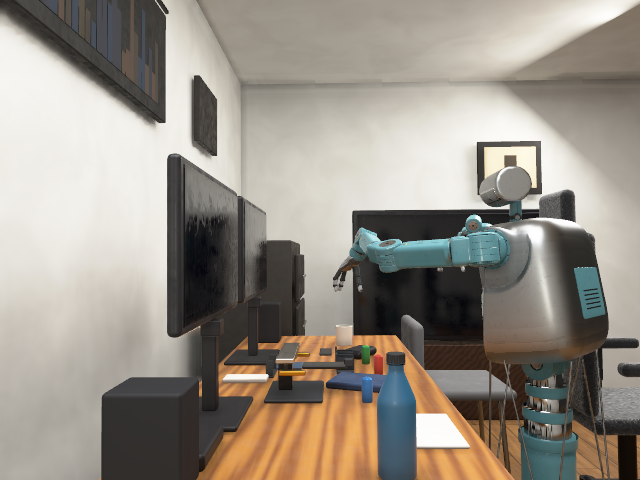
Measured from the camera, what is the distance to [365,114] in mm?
4396

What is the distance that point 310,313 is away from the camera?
4354 mm

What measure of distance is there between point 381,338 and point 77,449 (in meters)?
1.398

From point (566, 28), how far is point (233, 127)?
2.434 meters

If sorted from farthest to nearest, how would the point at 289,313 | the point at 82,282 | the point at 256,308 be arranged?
the point at 289,313 > the point at 256,308 > the point at 82,282

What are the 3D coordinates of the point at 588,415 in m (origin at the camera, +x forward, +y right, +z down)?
(1.951, 1.006, 0.657)

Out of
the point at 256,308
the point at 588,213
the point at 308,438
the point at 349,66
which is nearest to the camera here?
the point at 308,438

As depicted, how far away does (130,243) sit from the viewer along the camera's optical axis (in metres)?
1.962

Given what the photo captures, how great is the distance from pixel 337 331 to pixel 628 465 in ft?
4.283

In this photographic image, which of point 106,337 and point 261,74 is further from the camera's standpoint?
point 261,74

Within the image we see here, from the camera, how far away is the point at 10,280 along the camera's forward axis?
1.226m

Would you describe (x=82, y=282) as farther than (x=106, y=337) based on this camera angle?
No

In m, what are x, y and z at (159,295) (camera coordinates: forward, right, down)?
(2.289, -0.705, 0.244)

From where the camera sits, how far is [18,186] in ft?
4.136

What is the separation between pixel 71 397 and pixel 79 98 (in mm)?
886

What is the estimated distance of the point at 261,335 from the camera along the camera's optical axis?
2.382 meters

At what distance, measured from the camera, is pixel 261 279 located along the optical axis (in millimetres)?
2145

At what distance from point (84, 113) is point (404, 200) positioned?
3.114 m

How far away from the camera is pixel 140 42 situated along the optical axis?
195.2 cm

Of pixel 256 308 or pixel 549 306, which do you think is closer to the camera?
pixel 549 306

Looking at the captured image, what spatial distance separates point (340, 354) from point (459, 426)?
0.664m

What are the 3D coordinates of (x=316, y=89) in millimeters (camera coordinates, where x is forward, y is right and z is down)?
(4412, -30, -1275)

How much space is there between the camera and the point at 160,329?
229.8 cm
